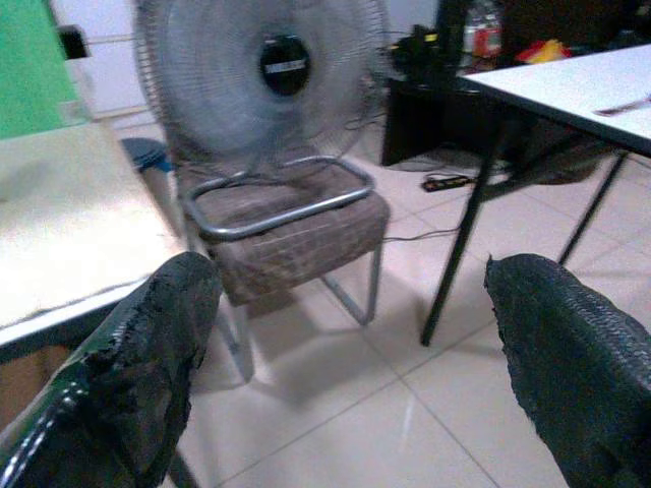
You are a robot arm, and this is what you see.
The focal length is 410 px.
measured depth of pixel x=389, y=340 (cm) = 103
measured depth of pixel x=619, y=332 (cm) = 6
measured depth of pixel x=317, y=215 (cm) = 80
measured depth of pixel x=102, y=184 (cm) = 41
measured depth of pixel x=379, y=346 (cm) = 102
